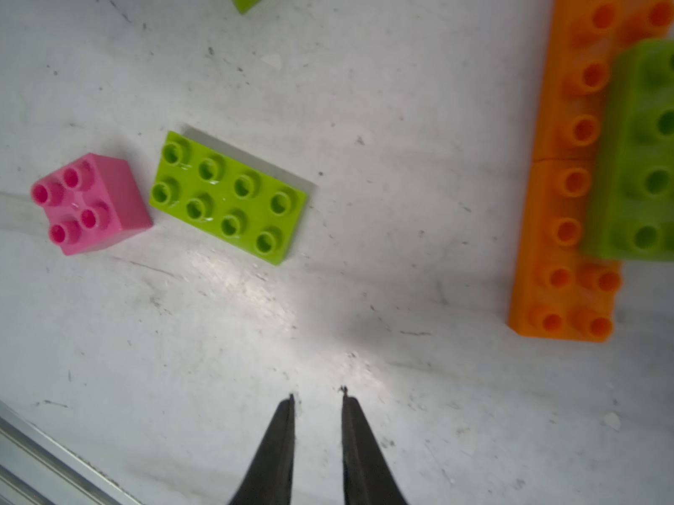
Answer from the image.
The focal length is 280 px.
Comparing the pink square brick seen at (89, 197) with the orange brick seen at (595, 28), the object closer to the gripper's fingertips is the pink square brick.
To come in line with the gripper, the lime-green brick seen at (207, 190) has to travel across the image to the right.
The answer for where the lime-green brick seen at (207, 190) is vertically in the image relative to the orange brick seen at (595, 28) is down.
